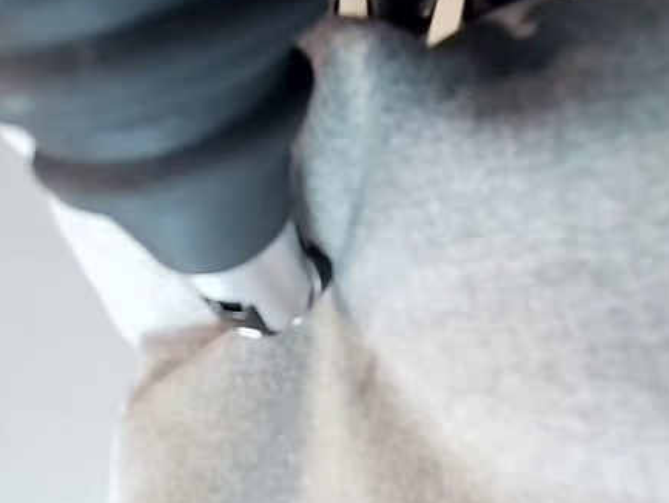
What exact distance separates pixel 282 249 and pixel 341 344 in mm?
29

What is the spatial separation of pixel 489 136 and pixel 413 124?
0.046 feet

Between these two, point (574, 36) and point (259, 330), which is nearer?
point (574, 36)

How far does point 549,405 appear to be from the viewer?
77 millimetres

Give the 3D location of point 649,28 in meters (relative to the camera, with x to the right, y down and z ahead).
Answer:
(0.047, -0.033, 0.070)

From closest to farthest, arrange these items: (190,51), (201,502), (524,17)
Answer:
(190,51), (524,17), (201,502)

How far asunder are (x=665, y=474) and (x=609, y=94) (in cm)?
5.6

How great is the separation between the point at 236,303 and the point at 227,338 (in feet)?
0.099

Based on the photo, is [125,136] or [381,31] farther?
[381,31]

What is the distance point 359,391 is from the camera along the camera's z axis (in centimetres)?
9.6

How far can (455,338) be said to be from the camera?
0.279 feet

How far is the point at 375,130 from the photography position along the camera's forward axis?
3.51 inches

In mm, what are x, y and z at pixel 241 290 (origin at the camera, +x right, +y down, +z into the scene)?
(-17, 7, 83)

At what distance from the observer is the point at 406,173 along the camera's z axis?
0.086 meters

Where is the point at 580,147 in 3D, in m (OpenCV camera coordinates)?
(0.037, -0.016, 0.071)

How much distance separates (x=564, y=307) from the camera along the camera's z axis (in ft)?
0.245

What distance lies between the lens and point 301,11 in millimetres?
64

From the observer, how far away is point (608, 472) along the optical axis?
0.075 metres

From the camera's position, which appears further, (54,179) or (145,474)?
(145,474)

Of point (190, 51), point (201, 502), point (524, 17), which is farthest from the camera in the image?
point (201, 502)

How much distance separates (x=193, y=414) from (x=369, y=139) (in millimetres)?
74

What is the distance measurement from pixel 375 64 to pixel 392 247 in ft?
0.116

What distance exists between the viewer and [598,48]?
2.81 inches
